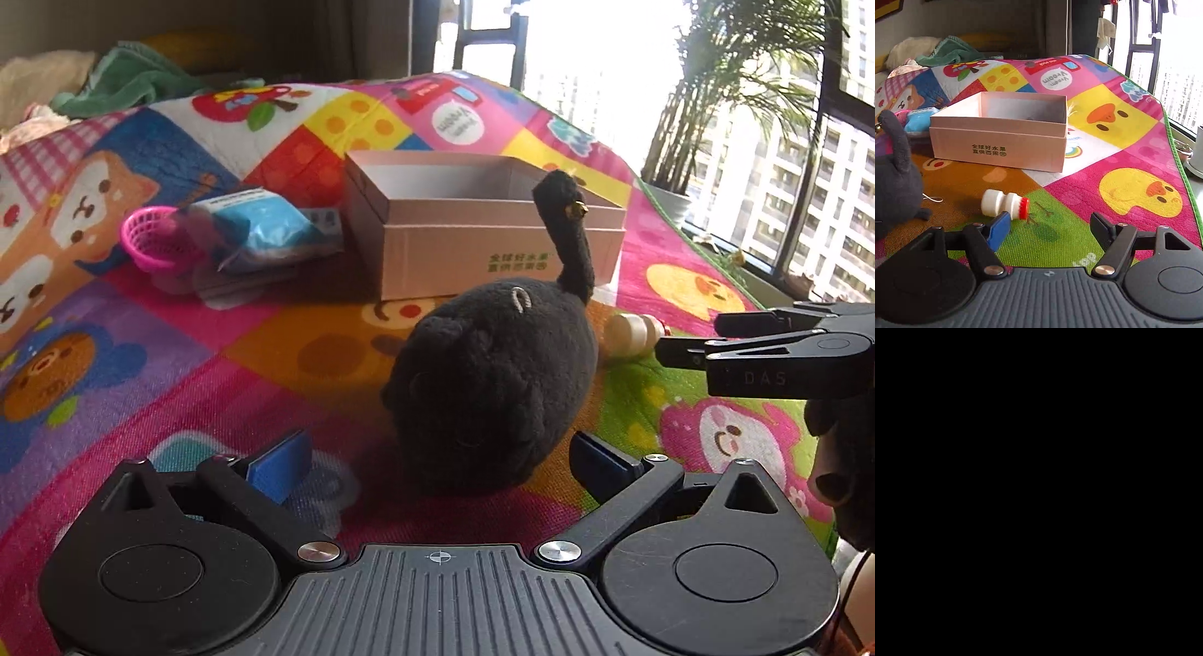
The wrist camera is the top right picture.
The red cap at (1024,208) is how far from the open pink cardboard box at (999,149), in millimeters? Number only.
106

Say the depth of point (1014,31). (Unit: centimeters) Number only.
94

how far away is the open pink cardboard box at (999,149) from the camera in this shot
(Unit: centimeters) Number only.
25

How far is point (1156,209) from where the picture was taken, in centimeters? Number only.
20

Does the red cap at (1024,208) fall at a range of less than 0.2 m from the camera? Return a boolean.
True

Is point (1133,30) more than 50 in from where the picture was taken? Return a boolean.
True

